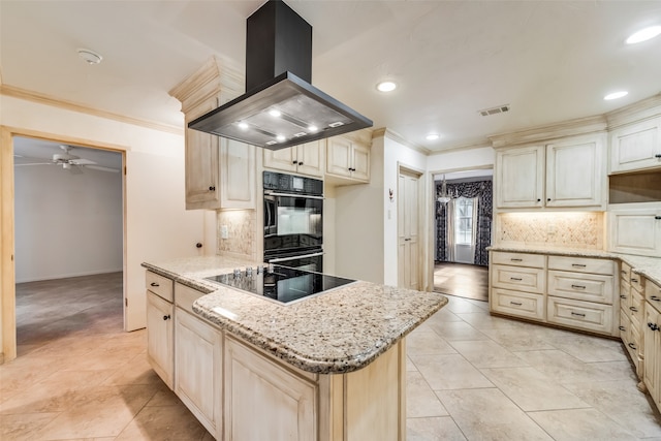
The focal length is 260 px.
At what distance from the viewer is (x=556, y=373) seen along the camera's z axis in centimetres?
223

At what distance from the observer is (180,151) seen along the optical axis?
11.3 ft

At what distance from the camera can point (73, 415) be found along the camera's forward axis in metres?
1.77

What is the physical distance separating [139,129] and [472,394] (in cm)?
424

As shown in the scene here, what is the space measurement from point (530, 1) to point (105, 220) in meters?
8.30

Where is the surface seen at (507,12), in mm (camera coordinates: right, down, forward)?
(986, -1155, 1472)

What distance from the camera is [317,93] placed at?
116 cm

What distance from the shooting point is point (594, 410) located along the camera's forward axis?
5.90 feet

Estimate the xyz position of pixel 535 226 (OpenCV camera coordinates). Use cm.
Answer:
(284, 9, 366)

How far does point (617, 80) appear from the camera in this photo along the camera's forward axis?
7.27ft

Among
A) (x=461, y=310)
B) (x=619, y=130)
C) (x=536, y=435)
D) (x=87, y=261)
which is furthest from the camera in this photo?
(x=87, y=261)

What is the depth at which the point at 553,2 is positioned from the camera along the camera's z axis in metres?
1.40

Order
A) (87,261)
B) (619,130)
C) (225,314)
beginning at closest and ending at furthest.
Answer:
(225,314)
(619,130)
(87,261)

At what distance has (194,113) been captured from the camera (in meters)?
2.30

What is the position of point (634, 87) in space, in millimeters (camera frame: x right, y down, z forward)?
(2692, -1179, 2340)

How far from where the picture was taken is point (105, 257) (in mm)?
6359

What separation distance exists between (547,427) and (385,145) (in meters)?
3.04

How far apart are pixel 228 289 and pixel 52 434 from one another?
1.51 meters

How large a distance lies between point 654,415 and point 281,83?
303 cm

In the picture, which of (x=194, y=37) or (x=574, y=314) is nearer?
(x=194, y=37)

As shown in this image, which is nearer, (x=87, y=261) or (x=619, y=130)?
(x=619, y=130)

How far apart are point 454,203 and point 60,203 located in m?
9.80
